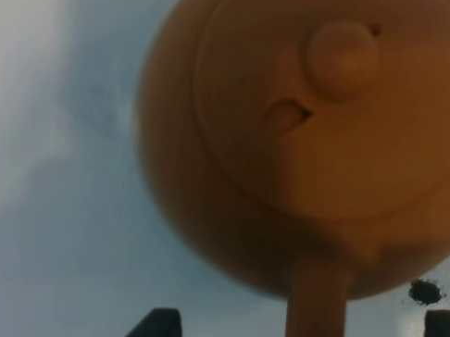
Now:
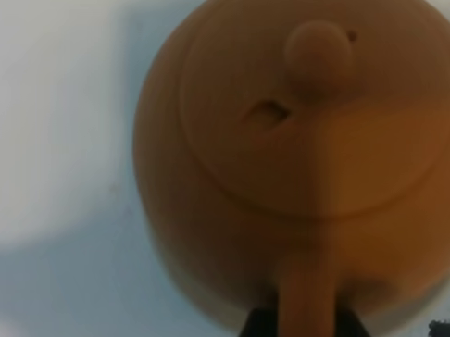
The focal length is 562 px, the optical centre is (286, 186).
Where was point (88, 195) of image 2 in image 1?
[69, 93]
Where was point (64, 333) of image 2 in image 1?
[24, 237]
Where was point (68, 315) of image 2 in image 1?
[31, 219]
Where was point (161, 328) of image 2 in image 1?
[132, 247]
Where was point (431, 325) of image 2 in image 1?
[413, 282]
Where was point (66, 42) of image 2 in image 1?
out of view
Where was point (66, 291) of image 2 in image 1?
[31, 192]
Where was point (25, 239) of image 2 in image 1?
out of view
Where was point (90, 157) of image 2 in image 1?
[76, 52]
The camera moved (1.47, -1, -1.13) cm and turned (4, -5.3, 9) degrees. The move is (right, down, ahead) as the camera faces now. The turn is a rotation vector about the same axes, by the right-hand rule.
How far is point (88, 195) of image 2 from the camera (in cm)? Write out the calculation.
In image 1: (69, 93)
Lens distortion: small
Without the rotation = (69, 93) rotated by (-4, 5.3, -9) degrees = (120, 165)
Parallax in x = 120 - 88 = 32 px
Pixels from centre = 120 - 286 = -166 px
Depth = (focal length * move right - pixels from centre * move ahead) / parallax = (562 * 1.47 - (-166) * (-1.13)) / 32 = (826.14 - 187.58) / 32 = 638.56 / 32 = 20.0 cm
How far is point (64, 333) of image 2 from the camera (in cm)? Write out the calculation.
In image 1: (24, 237)
Lens distortion: small
Without the rotation = (24, 237) rotated by (-4, 5.3, -9) degrees = (96, 310)
Parallax in x = 96 - 64 = 32 px
Pixels from centre = 96 - 286 = -190 px
Depth = (focal length * move right - pixels from centre * move ahead) / parallax = (562 * 1.47 - (-190) * (-1.13)) / 32 = (826.14 - 214.7) / 32 = 611.44 / 32 = 19.1 cm
